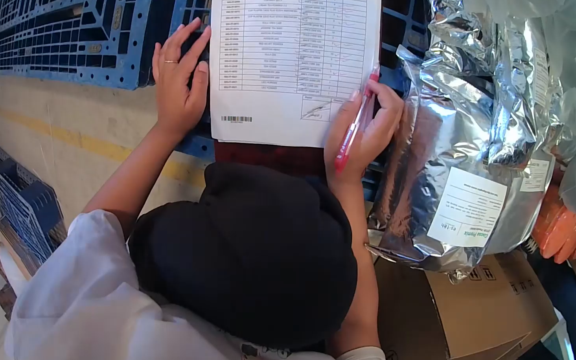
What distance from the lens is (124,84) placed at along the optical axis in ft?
1.03

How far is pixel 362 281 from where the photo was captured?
0.971 feet

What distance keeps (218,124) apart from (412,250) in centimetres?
30.1

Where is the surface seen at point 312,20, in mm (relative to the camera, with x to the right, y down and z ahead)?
(33, -194, 249)

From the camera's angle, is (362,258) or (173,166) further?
(173,166)

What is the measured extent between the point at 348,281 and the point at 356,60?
0.926 ft

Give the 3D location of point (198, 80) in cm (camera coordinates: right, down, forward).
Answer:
(-10.9, -12.2, 26.4)

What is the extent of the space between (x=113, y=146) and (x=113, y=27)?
375 mm

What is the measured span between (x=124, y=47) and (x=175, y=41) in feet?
0.44

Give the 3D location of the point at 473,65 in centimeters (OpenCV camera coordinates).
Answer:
(25.1, -14.5, 22.4)

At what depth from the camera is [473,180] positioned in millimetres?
200

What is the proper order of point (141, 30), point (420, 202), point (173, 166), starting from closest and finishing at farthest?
1. point (420, 202)
2. point (141, 30)
3. point (173, 166)

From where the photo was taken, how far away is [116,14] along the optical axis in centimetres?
25.3

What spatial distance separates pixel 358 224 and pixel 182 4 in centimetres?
39.0

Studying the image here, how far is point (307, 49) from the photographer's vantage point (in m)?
0.27

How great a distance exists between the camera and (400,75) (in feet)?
0.89

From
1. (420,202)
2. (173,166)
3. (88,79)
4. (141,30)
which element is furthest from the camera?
(173,166)

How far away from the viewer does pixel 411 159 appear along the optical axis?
25.7 cm

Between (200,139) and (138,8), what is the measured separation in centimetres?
24.6

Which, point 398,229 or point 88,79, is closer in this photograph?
point 398,229

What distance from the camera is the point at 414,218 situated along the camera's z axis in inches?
9.90

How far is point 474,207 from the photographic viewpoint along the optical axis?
8.04 inches
